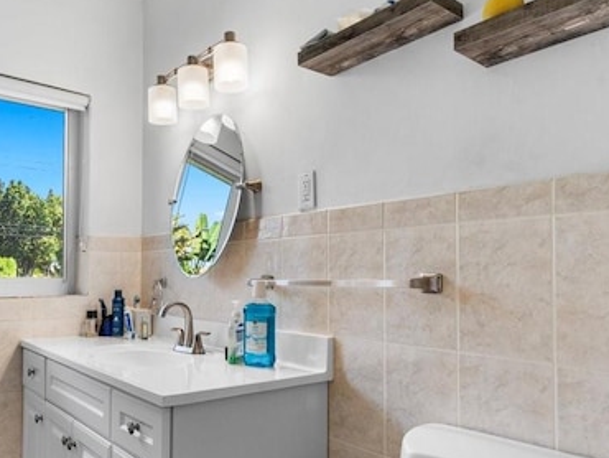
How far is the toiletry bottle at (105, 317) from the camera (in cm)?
228.5
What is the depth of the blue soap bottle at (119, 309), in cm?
231.1
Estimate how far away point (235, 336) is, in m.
1.648
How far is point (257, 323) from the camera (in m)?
1.569
